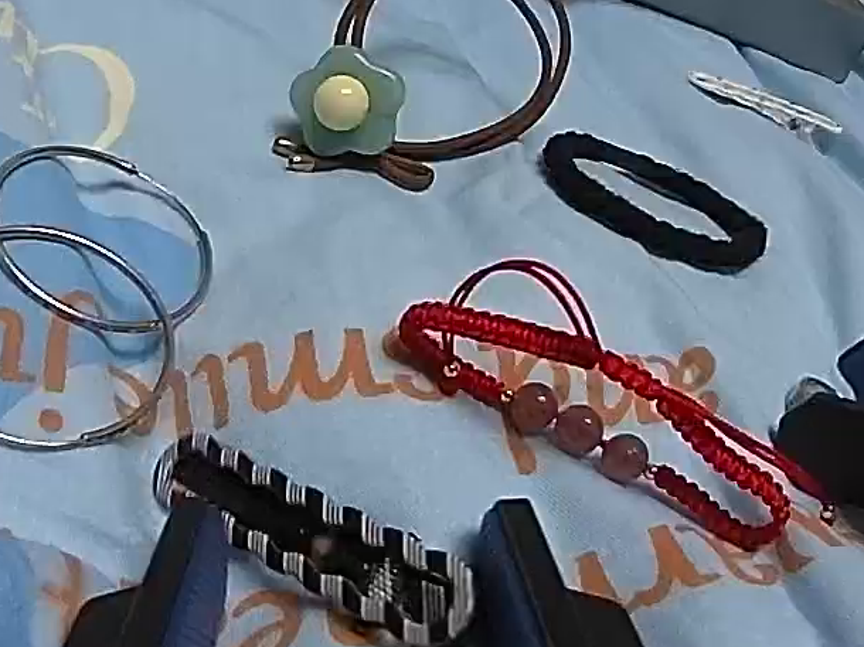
[request] Width of the green flower charm please. I need it in mm.
[reply] Around 24mm.
[request] Give me the depth of the green flower charm. I need it in mm.
[reply] Around 176mm.
